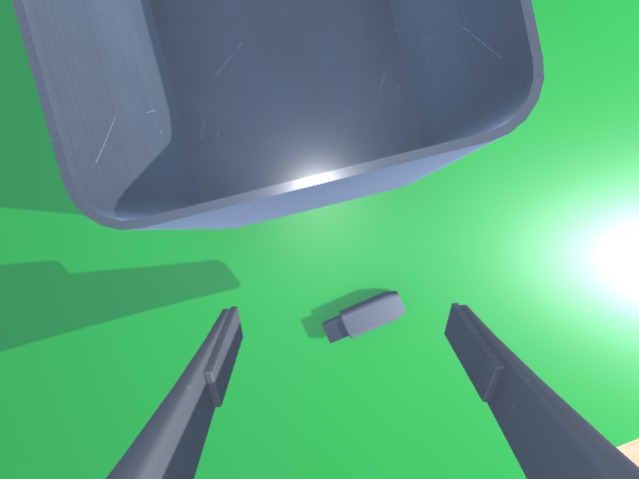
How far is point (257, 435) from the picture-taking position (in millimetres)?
168

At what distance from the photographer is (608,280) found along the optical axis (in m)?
0.159

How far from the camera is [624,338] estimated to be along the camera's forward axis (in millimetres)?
160

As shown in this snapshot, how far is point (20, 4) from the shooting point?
2.97 inches

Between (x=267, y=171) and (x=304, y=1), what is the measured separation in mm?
97

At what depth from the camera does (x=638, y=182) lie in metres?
0.156

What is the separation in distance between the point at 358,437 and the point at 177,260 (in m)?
0.154

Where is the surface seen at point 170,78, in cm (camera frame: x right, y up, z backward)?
(-8.6, 9.3, -15.6)

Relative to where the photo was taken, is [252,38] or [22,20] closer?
[22,20]

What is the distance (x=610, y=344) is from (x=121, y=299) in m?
0.293

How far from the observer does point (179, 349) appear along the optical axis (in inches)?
6.56

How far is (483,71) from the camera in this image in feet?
0.303

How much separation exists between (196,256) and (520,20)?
172 millimetres

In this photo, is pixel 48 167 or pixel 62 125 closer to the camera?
pixel 62 125

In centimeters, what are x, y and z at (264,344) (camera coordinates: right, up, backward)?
(-3.4, -6.4, -16.5)

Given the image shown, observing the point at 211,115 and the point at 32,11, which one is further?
the point at 211,115

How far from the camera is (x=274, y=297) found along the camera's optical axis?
0.164 metres
